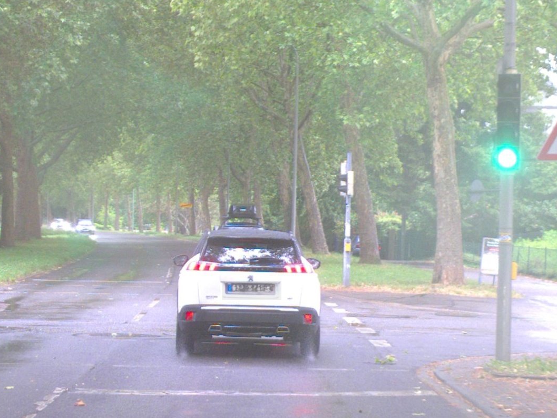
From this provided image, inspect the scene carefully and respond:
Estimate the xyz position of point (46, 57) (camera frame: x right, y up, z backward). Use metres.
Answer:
(-6.37, 4.15, -49.91)

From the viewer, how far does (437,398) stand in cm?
1661

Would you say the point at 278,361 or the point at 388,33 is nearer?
the point at 278,361

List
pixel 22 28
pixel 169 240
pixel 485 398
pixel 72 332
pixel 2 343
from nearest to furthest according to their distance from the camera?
pixel 485 398 < pixel 169 240 < pixel 2 343 < pixel 72 332 < pixel 22 28

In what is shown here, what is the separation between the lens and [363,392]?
17.2 meters

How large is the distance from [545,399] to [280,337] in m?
5.88

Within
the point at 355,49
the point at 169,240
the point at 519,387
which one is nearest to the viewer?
the point at 519,387

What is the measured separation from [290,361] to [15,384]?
4.52 metres

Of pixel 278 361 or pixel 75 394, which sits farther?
pixel 278 361

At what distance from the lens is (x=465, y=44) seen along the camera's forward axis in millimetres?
44169

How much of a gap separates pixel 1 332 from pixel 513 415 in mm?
12028

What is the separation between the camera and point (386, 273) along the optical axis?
49193 millimetres

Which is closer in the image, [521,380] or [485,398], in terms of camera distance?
[485,398]

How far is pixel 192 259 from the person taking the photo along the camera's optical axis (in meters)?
23.6

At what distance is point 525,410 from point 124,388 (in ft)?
13.7

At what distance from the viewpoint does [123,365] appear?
20115 millimetres

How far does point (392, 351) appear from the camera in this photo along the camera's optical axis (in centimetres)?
2311

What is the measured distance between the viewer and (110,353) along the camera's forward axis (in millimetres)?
21685

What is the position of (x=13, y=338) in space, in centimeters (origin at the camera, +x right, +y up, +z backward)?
(-355, -172, -2430)

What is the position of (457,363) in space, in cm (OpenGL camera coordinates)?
(220, -189, -2217)

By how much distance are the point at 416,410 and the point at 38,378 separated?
4.80 meters

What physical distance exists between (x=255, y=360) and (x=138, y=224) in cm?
210

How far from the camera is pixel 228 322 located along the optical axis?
21.0 metres
